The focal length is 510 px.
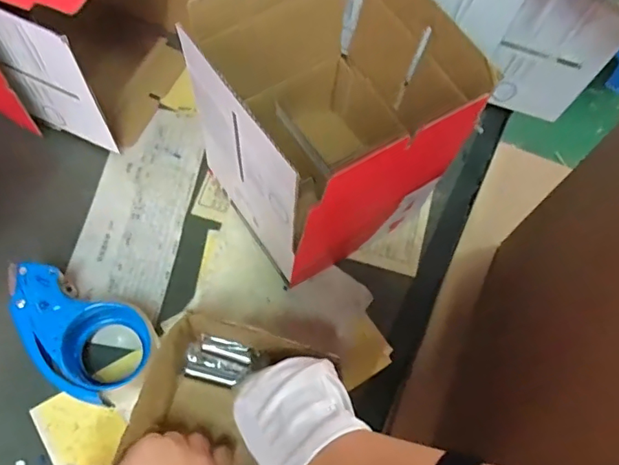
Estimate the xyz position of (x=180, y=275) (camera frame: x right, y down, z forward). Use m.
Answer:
(-0.137, 0.047, 0.535)

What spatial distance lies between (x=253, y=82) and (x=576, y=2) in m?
0.327

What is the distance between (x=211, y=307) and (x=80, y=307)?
12.5cm

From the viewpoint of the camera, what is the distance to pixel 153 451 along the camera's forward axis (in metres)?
0.361

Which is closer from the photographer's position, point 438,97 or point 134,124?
point 438,97

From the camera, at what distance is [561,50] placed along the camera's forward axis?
0.597 m

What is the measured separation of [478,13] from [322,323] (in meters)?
0.356

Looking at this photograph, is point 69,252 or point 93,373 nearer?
point 93,373

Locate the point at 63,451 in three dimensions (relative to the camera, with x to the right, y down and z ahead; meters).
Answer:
(-0.228, 0.201, 0.441)

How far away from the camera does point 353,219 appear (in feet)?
1.737

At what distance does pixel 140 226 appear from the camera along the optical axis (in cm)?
55.9

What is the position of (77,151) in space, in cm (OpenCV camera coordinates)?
(-26.6, -9.1, 58.8)

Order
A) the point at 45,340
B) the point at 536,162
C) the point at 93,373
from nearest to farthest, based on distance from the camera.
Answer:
the point at 45,340, the point at 93,373, the point at 536,162

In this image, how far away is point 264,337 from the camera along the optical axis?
42.0cm

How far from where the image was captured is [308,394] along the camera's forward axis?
1.146ft

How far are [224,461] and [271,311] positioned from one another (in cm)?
15.8

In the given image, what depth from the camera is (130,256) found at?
0.541 metres

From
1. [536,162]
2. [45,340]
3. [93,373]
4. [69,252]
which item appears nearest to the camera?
[45,340]

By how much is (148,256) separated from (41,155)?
177 mm

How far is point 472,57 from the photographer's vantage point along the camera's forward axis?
438 mm

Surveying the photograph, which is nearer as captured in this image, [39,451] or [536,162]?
[39,451]

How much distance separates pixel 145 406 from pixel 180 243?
201 mm

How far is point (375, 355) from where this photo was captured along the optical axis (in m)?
0.509
